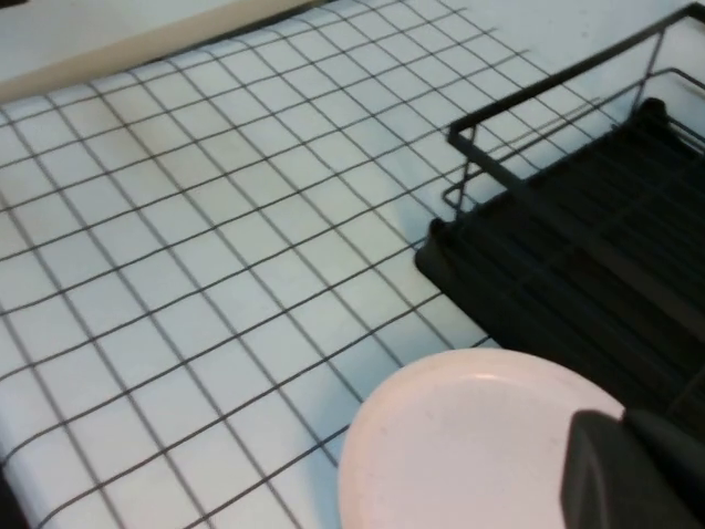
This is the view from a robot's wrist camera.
depth from camera for point (165, 185)
Answer in centimetres. Answer in JSON.
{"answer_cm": 50.9}
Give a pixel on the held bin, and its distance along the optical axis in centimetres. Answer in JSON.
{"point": null, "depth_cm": null}
Distance from camera: which is greater, point (531, 141) or point (255, 472)? Answer in JSON.
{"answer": "point (531, 141)"}
Of the two, the plate at (452, 453) and point (393, 312), which one is farther back? Answer in JSON.
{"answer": "point (393, 312)"}
